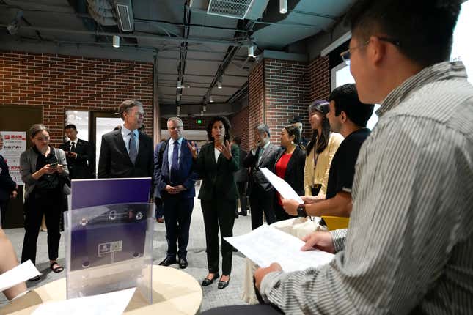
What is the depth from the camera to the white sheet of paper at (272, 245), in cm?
87.5
